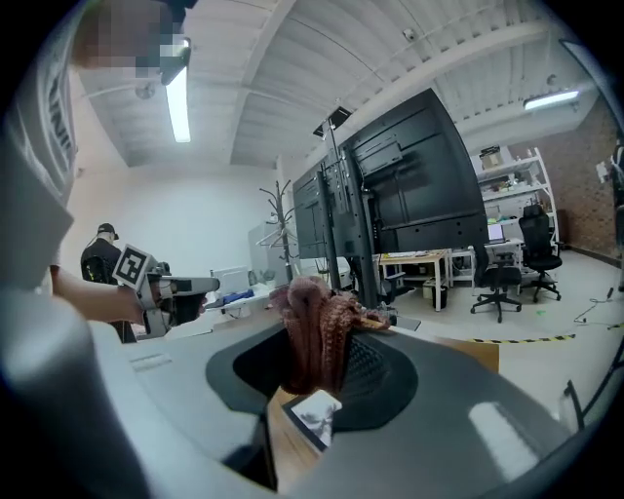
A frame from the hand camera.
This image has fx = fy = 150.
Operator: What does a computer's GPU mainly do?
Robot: Processes graphics and parallel calculations
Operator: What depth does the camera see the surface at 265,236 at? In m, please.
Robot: Approximately 1.72 m.
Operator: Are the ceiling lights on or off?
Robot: The ceiling lights are on.
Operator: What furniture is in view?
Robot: Tables, office chairs, shelves and a coat rack
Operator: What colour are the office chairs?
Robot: Black
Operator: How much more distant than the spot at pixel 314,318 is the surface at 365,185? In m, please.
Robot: 0.56 m more distance.
